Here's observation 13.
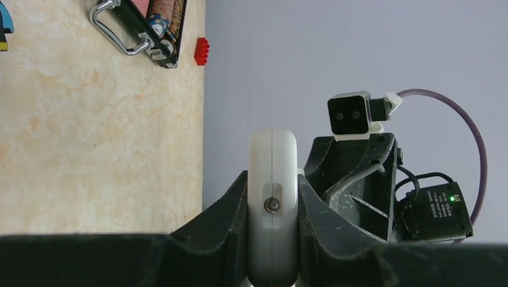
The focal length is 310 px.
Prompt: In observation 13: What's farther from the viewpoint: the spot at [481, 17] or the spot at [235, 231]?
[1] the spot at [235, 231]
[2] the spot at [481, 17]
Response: 2

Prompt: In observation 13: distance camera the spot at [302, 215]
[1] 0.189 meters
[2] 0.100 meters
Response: 2

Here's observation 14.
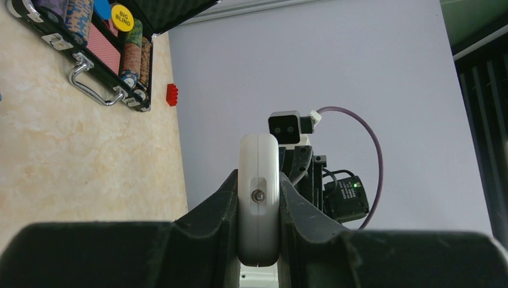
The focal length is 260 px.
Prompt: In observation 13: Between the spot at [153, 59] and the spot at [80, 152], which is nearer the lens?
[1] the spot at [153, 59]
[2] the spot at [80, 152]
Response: 2

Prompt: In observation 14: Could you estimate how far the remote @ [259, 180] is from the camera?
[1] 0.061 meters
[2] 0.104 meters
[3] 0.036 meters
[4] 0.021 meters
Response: 2

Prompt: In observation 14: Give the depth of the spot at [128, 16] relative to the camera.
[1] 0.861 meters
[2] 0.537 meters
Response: 2

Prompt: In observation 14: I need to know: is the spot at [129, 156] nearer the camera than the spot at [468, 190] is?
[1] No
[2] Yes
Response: 2

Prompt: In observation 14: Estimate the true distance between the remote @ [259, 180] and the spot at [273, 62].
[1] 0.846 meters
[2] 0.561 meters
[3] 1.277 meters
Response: 1

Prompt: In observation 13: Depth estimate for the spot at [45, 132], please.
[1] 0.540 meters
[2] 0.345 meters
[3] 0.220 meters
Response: 2

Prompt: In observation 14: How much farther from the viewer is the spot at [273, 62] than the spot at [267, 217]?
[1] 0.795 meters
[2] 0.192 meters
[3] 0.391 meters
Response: 1

